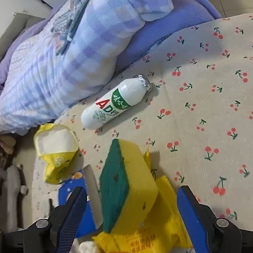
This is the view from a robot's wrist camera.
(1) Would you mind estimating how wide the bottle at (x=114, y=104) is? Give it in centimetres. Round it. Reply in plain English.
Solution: 3 cm wide.
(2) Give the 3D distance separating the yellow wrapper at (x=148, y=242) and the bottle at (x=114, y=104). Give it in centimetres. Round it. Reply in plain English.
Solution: Roughly 17 cm in a straight line.
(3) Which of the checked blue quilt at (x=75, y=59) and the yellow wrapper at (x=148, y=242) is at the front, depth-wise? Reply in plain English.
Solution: The yellow wrapper is the nearer one.
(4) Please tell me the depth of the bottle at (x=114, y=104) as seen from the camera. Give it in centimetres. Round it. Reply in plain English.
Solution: 23 cm.
